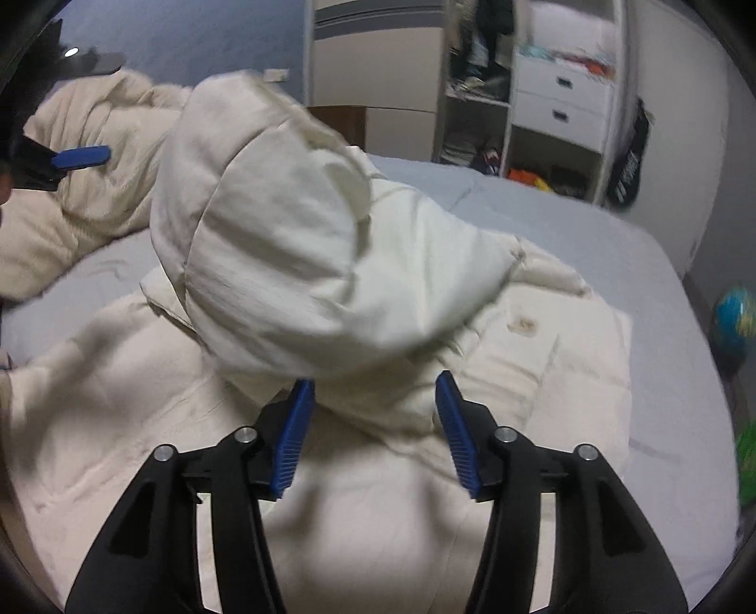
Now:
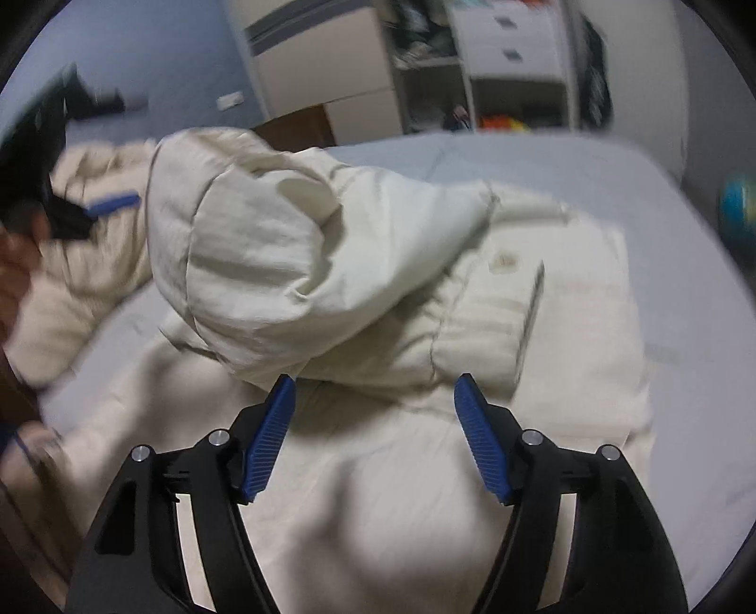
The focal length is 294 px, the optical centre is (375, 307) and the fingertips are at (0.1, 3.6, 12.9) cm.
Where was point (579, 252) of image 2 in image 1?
[590, 333]
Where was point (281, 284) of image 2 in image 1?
[310, 280]
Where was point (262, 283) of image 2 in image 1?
[287, 272]
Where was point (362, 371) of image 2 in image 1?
[357, 402]
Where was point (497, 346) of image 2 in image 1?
[506, 414]
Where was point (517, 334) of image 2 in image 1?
[528, 406]
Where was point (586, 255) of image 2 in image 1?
[596, 338]
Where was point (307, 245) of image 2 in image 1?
[349, 244]
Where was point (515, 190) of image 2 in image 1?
[542, 252]
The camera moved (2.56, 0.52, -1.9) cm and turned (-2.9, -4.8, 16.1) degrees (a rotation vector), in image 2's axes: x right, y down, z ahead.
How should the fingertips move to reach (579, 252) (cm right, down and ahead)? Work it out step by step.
Match in image 1: (590, 333)
Lens distortion: too large to triangulate
Depth by eye ≈ 21.8 cm
Right of the camera ≈ 18.7 cm
Down from the camera ≈ -5.0 cm
Offset = (right, down, depth) - fingertips = (18.7, -5.0, 21.8) - (0.1, 3.6, 12.9) = (18.6, -8.6, 8.9) cm
Between the fingers? no
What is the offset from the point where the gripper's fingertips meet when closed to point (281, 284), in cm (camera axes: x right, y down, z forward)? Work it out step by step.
Match in image 1: (310, 280)
Lens distortion: small
With the camera's turn undone = (310, 280) rotated by (2.9, 4.8, -16.1) degrees = (328, 281)
Disparity in x = 328 - 281 = 47 px
Pixels from centre = 328 - 375 = -47 px
Depth = (focal length * move right - pixels from centre * move ahead) / disparity = (294 * 2.56 - (-47) * (-1.9)) / 47 = (752.64 - 89.3) / 47 = 663.34 / 47 = 14.1 cm
Right of the camera ≈ -4.7 cm
Down from the camera ≈ -1.1 cm
Offset = (right, down, depth) - fingertips = (-4.7, -1.1, 14.1) - (0.1, 3.6, 12.9) = (-4.8, -4.7, 1.2) cm
Between the fingers? no
